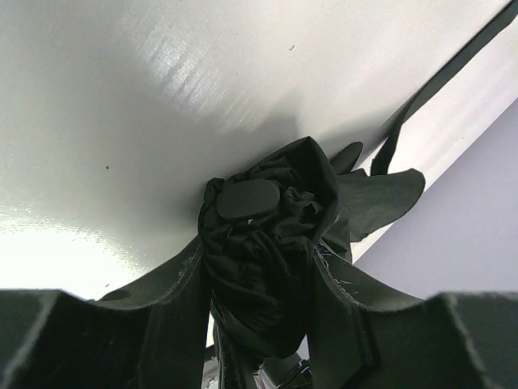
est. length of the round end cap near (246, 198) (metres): 0.025
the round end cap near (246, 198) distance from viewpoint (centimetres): 12.2
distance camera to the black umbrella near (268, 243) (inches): 4.5
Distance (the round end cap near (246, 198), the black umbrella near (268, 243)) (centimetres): 1.9
